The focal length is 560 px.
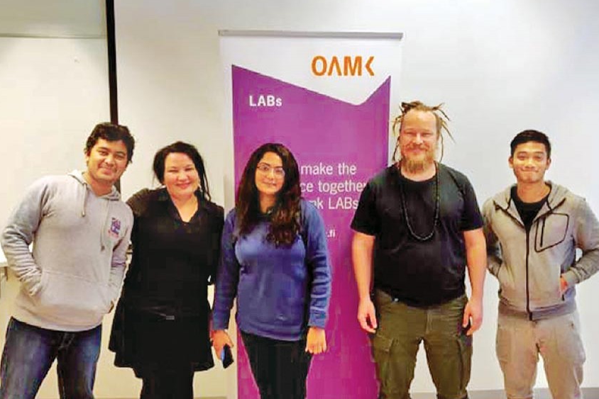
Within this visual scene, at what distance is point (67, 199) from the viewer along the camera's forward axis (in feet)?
6.78

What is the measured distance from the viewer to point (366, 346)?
2.47m

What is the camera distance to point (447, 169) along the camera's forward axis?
2.29 m

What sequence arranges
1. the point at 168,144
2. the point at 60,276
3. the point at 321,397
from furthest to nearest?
1. the point at 168,144
2. the point at 321,397
3. the point at 60,276

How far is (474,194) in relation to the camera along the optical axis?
2272 millimetres

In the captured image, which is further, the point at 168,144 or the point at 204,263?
the point at 168,144

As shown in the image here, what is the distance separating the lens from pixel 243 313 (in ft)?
7.40

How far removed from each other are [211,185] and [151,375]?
3.38 feet

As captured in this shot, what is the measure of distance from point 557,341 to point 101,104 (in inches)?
95.3

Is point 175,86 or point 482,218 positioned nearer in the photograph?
point 482,218

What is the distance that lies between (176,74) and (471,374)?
232 centimetres

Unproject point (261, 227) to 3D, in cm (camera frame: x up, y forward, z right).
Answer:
(-11, 222, -15)

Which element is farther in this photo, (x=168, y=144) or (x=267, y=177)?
(x=168, y=144)

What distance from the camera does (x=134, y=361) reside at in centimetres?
226

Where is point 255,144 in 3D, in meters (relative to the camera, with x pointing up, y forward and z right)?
(0.23, 2.36, -0.19)

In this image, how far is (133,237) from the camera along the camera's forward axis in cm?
223

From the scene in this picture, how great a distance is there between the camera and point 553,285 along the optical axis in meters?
2.23

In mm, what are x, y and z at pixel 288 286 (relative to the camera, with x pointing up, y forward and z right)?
(-347, 2210, -44)

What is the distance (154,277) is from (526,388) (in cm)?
160

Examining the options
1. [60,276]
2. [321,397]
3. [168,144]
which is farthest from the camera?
[168,144]

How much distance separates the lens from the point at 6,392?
211 cm

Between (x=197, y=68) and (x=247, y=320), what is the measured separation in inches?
53.3

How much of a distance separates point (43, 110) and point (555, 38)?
272cm
